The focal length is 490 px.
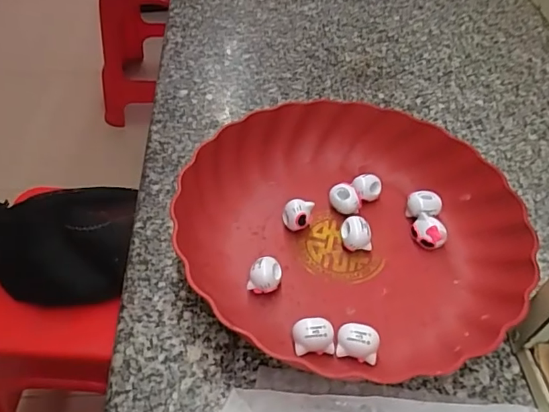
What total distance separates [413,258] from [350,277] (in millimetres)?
57

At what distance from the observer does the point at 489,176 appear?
1.279 ft

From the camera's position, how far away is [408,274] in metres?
0.372

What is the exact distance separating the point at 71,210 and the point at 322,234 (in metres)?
0.380

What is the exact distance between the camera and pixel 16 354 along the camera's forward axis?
22.87 inches

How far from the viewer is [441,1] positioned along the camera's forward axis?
707 millimetres

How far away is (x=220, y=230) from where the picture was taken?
0.375 m

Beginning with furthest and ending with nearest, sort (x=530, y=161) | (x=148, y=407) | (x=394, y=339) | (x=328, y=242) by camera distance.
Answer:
(x=530, y=161)
(x=328, y=242)
(x=394, y=339)
(x=148, y=407)

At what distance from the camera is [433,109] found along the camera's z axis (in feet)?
1.710

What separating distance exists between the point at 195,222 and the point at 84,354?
32.7 cm

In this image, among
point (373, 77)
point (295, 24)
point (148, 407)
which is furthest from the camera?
point (295, 24)

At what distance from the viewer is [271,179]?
0.420 meters

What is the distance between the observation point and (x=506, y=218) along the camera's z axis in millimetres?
365

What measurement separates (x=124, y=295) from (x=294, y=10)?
481 millimetres

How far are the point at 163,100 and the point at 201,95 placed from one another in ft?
0.134

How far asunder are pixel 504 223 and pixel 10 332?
0.567 meters

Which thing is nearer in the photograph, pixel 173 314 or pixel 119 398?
pixel 119 398

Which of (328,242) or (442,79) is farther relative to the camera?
(442,79)

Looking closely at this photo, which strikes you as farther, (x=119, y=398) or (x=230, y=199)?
(x=230, y=199)

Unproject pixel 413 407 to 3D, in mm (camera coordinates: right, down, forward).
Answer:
(83, 120, 297)

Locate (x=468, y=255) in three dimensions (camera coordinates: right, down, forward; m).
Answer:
(0.147, 0.037, 0.380)

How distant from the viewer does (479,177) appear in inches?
15.56

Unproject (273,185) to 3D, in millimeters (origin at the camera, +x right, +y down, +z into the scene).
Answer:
(-1, -18, 421)
